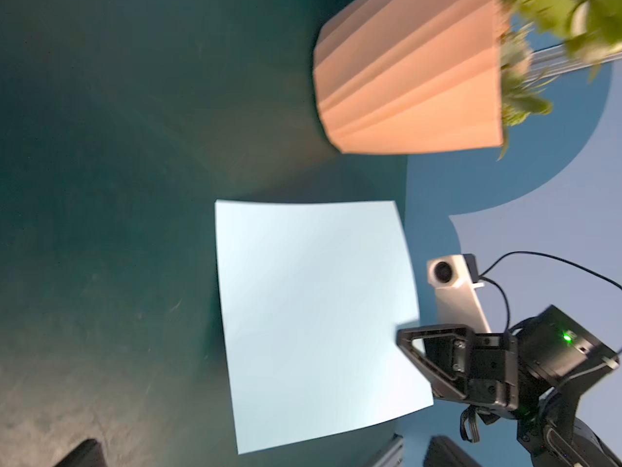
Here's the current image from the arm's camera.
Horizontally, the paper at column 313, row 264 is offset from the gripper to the right.
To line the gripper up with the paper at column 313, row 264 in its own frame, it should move 4 centimeters to the right and 6 centimeters down.
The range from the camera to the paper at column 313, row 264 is 30 centimeters.
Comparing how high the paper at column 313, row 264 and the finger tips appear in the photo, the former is higher.
